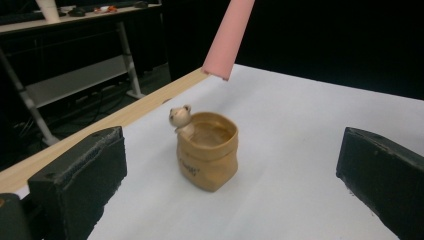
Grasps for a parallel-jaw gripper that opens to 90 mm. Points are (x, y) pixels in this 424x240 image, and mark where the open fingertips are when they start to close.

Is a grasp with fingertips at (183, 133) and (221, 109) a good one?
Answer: No

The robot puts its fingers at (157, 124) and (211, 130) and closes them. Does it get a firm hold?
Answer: Yes

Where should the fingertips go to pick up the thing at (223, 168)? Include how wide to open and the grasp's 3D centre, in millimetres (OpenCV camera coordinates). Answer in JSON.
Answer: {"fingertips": [[167, 132], [240, 127]], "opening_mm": 90, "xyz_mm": [-10, 13, 269]}

